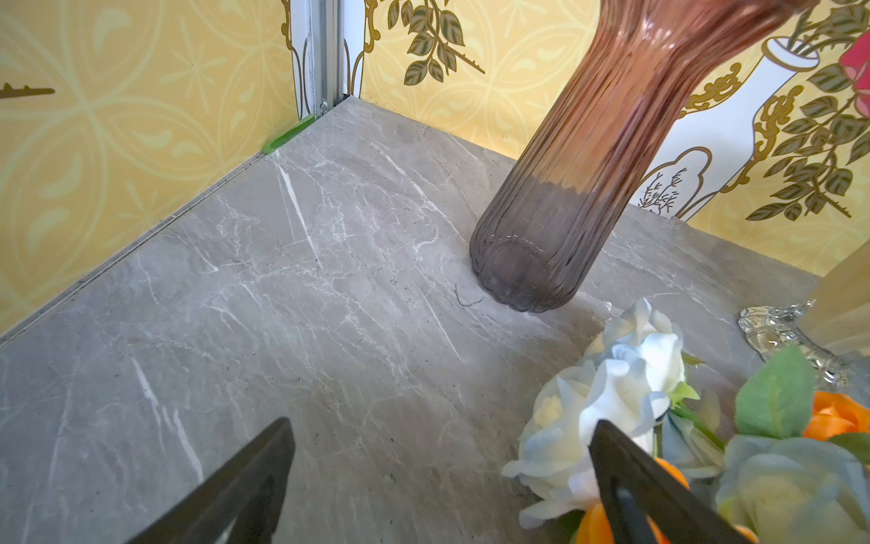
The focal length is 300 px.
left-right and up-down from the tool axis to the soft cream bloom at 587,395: 71 mm right, then 28 mm down
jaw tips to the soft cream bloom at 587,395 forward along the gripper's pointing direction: 39 mm
